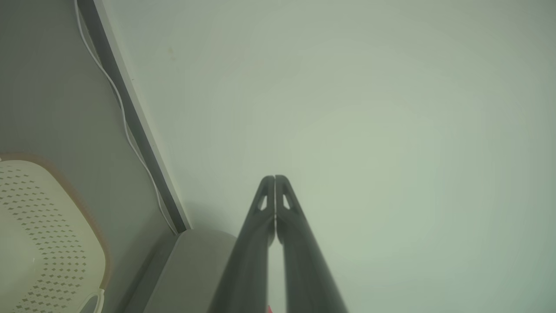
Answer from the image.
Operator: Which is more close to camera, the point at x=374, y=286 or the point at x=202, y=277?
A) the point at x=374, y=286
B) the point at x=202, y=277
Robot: B
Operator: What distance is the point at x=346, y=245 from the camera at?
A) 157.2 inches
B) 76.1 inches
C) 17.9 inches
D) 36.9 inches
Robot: D
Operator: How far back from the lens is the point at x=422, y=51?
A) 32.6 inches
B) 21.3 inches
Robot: B
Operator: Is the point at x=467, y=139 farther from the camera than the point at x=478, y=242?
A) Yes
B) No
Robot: B
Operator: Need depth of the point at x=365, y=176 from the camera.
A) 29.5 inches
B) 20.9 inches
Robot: A
